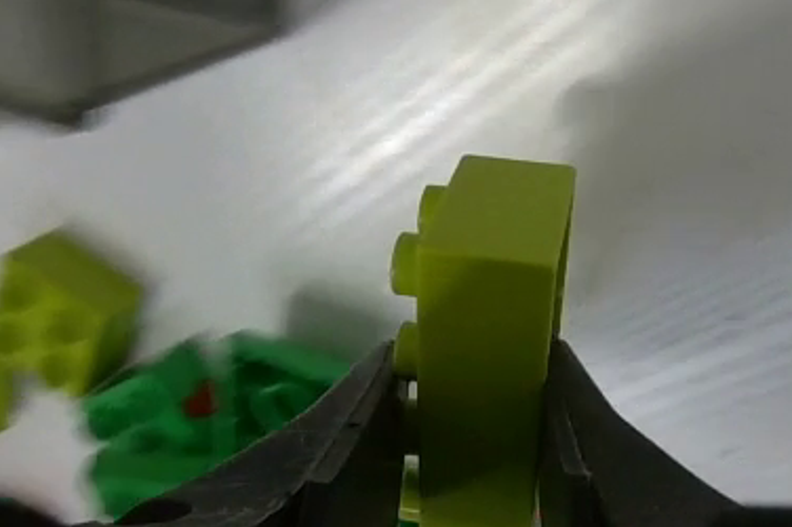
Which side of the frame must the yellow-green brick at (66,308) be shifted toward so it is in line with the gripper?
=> Right
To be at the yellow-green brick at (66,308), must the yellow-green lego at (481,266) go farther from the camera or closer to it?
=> Farther
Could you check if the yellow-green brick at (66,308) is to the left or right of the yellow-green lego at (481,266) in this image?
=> Left
